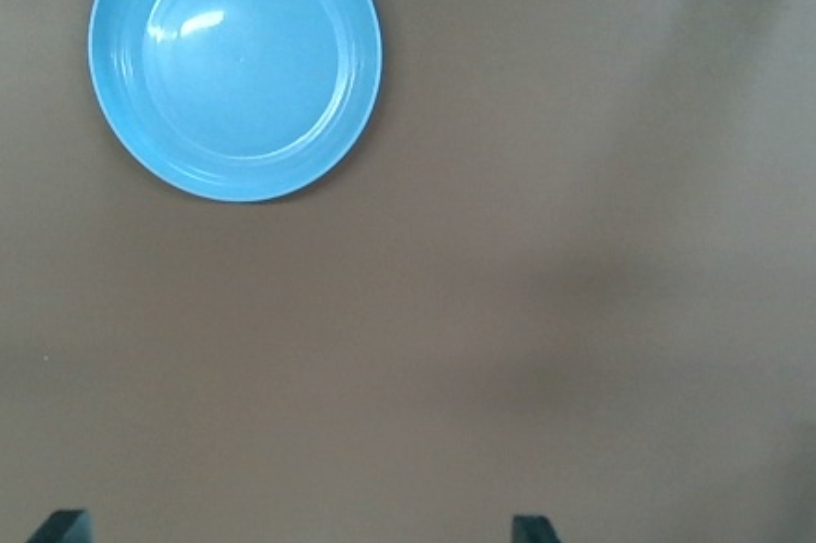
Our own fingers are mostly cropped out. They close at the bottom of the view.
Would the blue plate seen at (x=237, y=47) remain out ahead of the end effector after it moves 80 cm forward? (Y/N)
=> N.
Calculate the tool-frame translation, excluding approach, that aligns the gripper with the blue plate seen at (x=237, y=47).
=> 6.9 cm to the left and 17.8 cm up.
